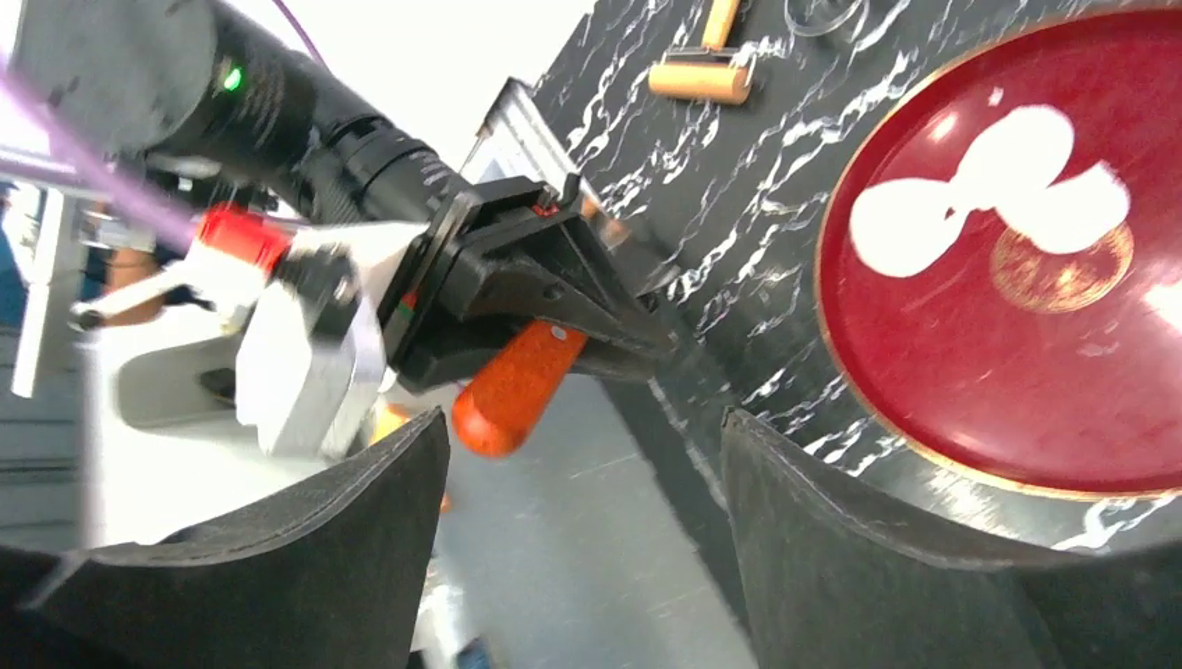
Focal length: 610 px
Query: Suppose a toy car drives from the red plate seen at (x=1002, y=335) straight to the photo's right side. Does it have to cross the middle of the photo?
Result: No.
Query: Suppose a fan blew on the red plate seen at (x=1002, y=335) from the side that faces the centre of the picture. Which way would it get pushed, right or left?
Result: Right.
